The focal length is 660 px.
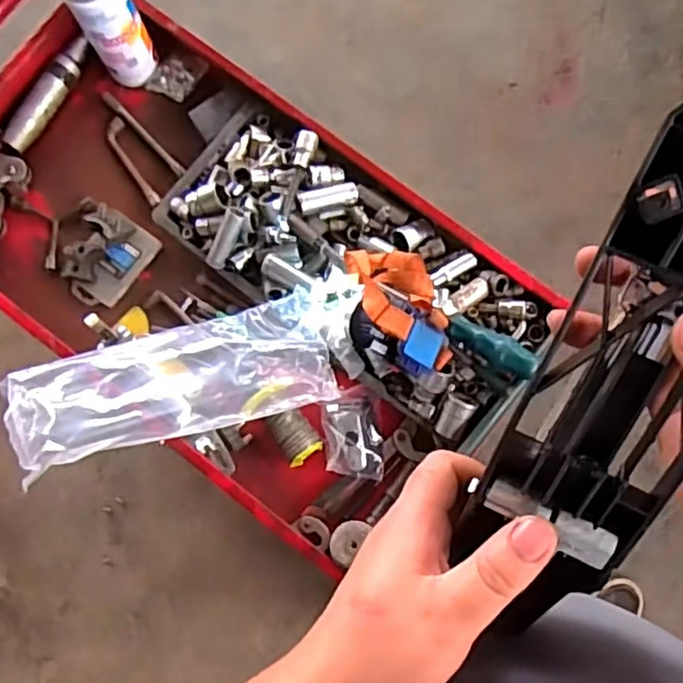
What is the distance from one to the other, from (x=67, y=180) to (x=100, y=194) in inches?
1.62

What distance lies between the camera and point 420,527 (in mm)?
285

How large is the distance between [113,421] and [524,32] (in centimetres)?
143.6

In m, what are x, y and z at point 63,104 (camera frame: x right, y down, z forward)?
(-0.319, -0.263, 0.832)

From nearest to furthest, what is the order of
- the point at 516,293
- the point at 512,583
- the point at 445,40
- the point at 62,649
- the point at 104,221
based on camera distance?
the point at 512,583 → the point at 516,293 → the point at 104,221 → the point at 62,649 → the point at 445,40

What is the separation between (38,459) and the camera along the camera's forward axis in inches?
24.81

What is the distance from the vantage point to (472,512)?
0.277 meters

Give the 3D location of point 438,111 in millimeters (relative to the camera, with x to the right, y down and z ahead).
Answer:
(224, -503, 1589)

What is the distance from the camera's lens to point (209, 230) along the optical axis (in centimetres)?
73.8

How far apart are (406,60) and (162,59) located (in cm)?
93.2

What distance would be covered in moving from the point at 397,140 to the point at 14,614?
130.4 cm

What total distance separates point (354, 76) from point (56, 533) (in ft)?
3.985

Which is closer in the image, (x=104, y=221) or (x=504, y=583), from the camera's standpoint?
(x=504, y=583)

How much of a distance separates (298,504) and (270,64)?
4.057ft

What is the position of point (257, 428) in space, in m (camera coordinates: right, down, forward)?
(-0.089, 0.098, 0.710)

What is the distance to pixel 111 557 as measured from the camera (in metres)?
1.374

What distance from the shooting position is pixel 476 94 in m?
1.615

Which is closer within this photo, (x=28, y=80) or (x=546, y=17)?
(x=28, y=80)

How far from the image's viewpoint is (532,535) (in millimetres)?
256

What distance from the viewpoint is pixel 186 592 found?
1.366 meters

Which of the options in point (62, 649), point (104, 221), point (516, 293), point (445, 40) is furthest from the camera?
point (445, 40)

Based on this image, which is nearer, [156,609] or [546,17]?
[156,609]

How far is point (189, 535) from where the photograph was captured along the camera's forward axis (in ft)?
4.528
